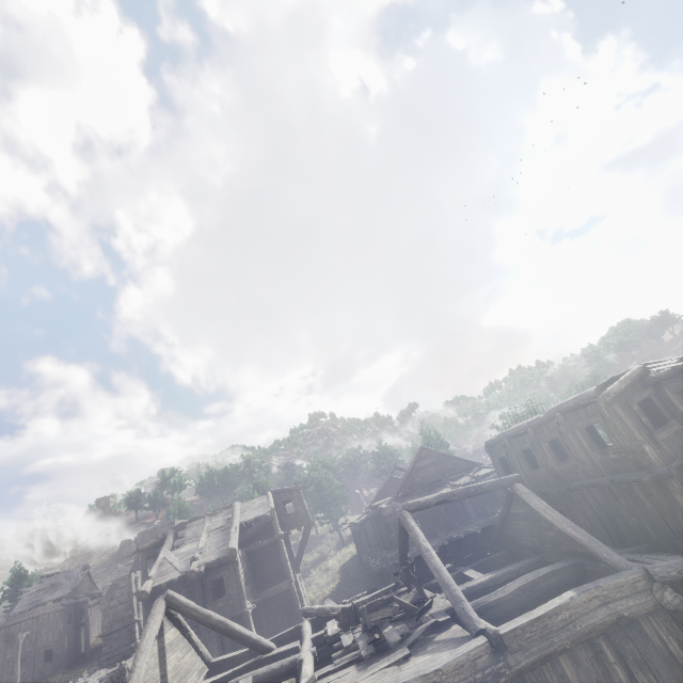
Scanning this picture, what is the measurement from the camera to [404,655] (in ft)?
29.3

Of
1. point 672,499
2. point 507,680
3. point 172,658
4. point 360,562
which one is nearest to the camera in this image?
point 507,680

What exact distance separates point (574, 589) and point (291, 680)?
19.0m

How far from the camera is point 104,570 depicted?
78312 millimetres

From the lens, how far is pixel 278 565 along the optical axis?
24.0 meters

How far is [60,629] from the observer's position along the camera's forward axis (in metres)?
34.0

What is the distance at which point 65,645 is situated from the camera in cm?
3350

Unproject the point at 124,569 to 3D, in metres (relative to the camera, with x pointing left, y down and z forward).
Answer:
(47.50, 49.83, 74.69)

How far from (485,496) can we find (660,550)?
20385 millimetres

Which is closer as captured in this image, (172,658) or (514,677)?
(514,677)

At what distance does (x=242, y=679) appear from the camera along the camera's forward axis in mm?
11203

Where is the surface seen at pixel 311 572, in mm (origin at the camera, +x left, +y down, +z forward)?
(3070, 23320, 34469)

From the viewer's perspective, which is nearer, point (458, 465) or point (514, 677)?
point (514, 677)

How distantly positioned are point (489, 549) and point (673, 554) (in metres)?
7.64

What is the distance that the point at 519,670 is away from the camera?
7.89m

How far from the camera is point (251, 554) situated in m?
24.1

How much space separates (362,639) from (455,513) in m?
18.0

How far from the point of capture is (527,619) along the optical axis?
8469 mm

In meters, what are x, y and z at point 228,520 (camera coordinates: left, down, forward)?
(7.80, 12.39, 23.67)

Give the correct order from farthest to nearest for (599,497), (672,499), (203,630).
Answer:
(203,630) > (599,497) > (672,499)

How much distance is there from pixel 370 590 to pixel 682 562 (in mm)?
11590

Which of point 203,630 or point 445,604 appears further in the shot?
point 203,630

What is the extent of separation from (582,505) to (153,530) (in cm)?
4361
